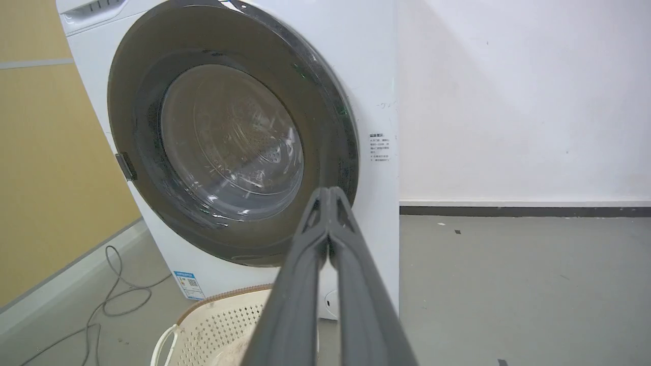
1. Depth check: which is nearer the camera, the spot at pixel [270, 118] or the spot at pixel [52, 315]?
the spot at pixel [270, 118]
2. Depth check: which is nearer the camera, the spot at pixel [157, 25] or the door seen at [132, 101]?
the spot at pixel [157, 25]
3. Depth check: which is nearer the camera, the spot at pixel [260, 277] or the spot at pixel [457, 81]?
the spot at pixel [260, 277]
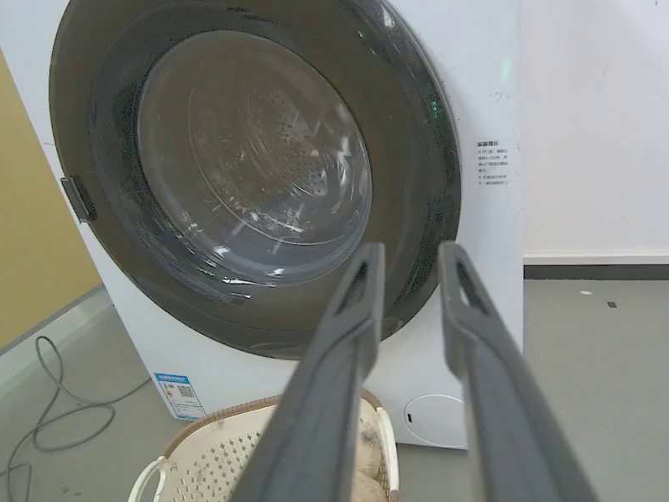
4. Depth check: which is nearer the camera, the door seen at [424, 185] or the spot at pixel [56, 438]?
the door seen at [424, 185]
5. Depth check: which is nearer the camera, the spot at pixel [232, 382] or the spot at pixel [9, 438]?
the spot at pixel [232, 382]
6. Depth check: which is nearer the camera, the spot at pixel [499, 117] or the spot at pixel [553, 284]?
the spot at pixel [499, 117]
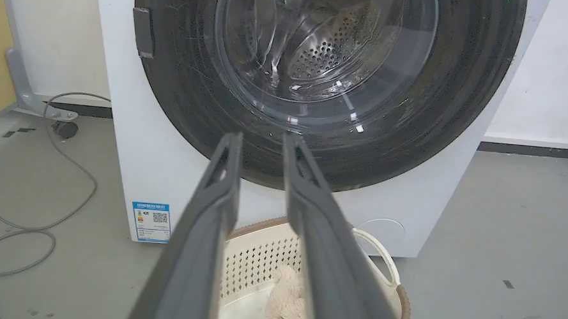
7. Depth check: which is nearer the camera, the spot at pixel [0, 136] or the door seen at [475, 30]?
the door seen at [475, 30]
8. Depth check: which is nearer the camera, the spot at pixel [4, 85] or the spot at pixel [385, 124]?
the spot at pixel [385, 124]
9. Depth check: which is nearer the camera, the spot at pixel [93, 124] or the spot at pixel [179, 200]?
the spot at pixel [179, 200]
